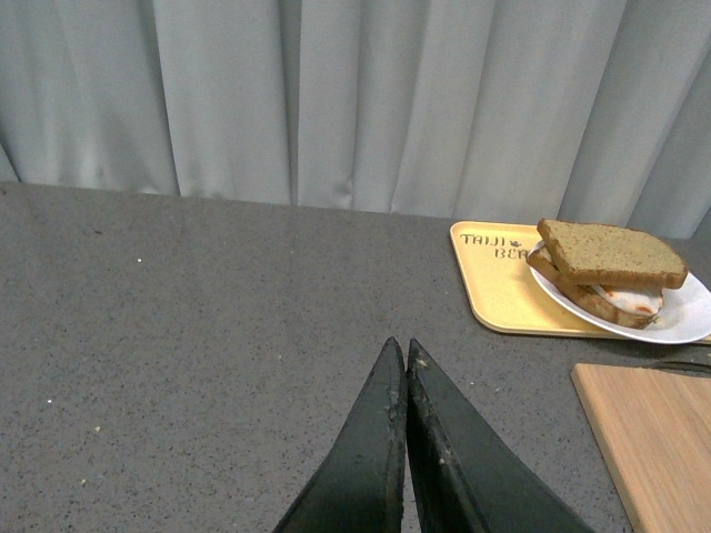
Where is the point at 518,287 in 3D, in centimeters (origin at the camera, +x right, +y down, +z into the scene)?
(20.3, 1.8, 55.1)

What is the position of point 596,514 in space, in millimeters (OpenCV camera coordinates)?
(177, 177, 322)

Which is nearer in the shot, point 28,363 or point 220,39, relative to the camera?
point 28,363

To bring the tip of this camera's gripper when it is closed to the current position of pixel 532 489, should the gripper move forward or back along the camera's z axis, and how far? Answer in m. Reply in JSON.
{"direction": "back", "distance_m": 0.042}

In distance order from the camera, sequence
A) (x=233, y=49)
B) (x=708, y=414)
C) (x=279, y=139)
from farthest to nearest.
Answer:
(x=279, y=139) → (x=233, y=49) → (x=708, y=414)

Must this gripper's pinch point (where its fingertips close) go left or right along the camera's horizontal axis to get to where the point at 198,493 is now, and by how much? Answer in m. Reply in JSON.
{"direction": "left", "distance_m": 0.121}

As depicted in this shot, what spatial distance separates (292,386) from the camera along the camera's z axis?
40.2 cm

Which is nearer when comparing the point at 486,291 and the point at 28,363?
the point at 28,363

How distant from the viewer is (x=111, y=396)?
38.0 centimetres

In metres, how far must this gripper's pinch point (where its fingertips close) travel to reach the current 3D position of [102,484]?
0.316

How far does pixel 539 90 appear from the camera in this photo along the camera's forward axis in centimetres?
56.8

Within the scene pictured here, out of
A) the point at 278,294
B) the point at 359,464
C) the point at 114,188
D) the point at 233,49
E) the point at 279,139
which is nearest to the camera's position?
the point at 359,464

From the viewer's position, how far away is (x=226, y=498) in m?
0.315

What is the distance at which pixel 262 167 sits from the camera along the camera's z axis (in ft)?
2.154

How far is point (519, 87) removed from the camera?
57.1cm

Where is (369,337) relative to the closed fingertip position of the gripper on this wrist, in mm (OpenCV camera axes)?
(6, 46, 363)

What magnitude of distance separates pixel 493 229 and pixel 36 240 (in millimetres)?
631

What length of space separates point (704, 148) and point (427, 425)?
2.489 feet

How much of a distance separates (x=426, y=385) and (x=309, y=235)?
1.826 feet

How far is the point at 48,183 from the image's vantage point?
708mm

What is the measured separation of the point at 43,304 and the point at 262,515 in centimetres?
34.5

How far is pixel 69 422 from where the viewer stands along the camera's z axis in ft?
1.171

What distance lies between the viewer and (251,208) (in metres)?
0.685

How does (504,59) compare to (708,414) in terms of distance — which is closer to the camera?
(708,414)

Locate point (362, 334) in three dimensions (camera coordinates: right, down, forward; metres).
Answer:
(0.008, 0.065, 0.466)

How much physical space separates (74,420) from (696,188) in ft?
2.732

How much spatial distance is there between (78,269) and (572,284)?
0.579m
